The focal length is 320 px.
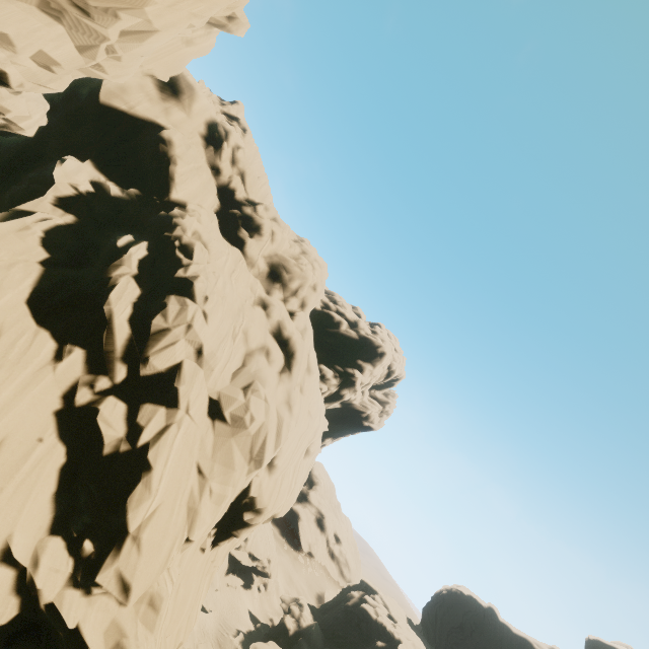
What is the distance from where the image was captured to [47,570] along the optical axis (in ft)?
34.6

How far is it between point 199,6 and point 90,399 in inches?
699

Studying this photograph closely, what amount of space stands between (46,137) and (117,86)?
6.31m

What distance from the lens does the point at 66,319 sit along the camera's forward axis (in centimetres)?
1471

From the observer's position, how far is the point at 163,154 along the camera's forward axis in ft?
79.3

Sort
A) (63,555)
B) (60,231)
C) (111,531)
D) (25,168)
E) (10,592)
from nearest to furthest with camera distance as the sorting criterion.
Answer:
(10,592), (63,555), (111,531), (60,231), (25,168)

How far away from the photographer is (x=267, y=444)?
19062 mm

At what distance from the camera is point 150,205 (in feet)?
74.4

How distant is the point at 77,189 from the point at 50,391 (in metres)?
12.7

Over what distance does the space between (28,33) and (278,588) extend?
9137 cm

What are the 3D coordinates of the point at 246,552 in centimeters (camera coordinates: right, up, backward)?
(-1383, -4058, -5784)

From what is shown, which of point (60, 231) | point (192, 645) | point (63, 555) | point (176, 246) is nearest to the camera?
point (63, 555)

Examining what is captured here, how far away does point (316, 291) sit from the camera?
105ft

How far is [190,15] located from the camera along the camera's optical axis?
14.5 metres

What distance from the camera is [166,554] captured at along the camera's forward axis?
13070mm

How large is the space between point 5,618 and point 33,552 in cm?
162

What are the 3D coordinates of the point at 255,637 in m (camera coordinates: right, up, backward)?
(-10.51, -47.33, -49.09)

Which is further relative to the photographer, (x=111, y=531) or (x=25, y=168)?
(x=25, y=168)

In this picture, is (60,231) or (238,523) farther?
(238,523)

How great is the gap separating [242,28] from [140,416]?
82.7 ft

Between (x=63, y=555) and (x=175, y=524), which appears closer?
(x=63, y=555)

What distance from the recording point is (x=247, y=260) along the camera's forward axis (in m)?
27.7

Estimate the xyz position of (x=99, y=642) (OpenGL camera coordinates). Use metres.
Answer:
(-7.21, -10.20, -10.41)
